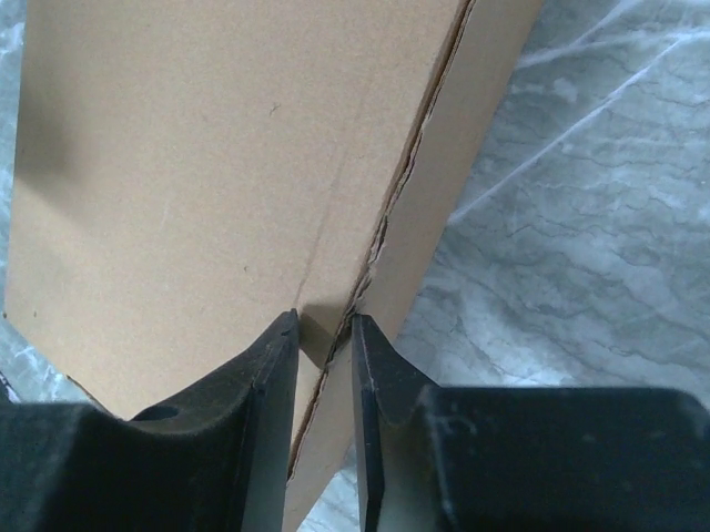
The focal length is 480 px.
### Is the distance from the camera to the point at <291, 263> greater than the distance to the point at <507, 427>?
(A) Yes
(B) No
(A)

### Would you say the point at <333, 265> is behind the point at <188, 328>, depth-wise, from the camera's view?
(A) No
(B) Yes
(A)

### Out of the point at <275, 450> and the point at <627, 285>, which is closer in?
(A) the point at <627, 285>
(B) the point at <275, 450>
(B)

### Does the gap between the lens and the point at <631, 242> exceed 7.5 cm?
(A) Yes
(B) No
(A)

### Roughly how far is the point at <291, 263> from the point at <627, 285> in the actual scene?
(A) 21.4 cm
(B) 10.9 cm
(B)

